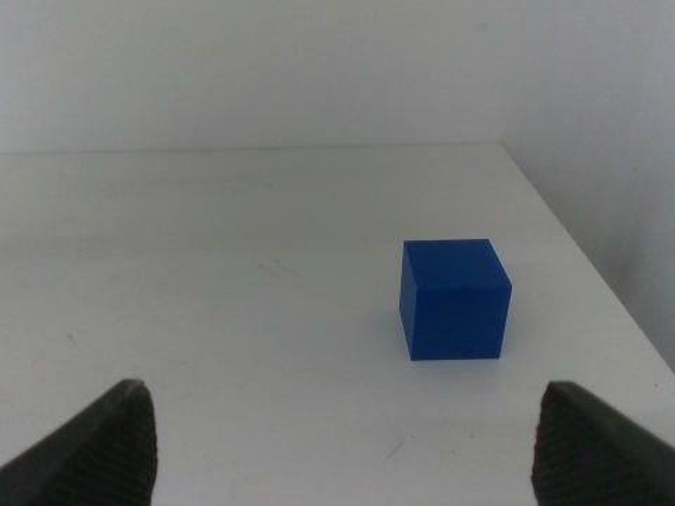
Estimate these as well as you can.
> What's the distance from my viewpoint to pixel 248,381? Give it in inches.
around 13.8 inches
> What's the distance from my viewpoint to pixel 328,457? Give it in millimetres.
around 308 millimetres
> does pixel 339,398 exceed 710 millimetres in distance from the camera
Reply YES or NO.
NO
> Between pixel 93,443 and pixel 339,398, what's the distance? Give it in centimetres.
around 26.0 centimetres
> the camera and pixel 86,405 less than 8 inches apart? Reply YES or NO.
NO
